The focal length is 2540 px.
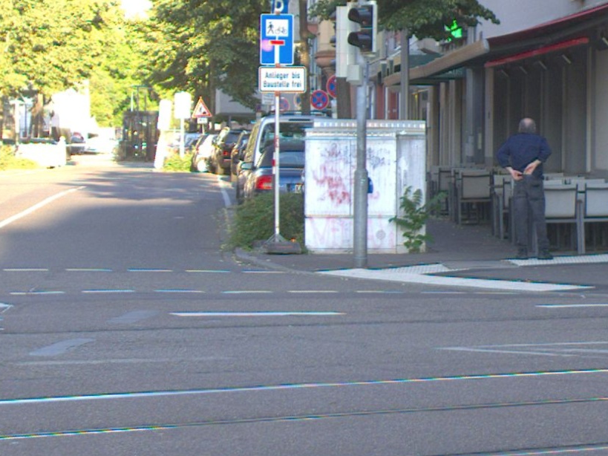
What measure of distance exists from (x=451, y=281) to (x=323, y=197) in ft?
23.8

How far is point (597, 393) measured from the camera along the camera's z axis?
47.6ft

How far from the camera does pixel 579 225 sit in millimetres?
31089

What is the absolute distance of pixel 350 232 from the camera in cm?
3144

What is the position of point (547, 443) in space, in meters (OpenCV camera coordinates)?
(1.15, 1.01, 11.99)

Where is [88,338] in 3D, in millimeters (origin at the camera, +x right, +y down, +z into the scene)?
(-1557, 790, 18440)

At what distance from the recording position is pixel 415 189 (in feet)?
103

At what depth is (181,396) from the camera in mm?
14214

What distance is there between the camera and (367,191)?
31427 millimetres

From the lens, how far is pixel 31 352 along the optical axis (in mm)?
16765

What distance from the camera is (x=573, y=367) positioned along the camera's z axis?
16045mm

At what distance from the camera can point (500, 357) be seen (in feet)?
54.6

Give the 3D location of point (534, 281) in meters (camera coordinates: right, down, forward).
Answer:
(2.44, 0.56, 27.02)
